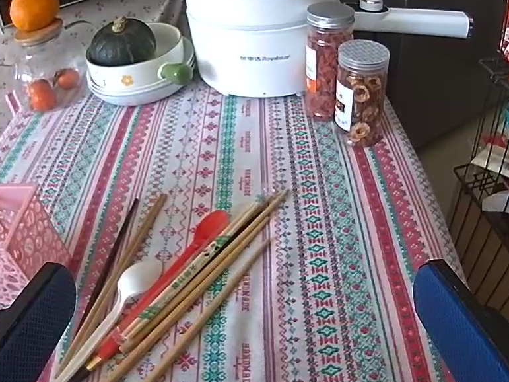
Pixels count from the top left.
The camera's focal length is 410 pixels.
1. Verify: width of the jar at x=362, y=61 > 0.03 meters? Answer yes or no.
yes
2. Okay, and how long is the jar at x=362, y=61? (in meters) Number only.
0.127
3. Would you say the jar at x=362, y=61 or the white spoon at x=135, y=281 is farther from the camera?
jar
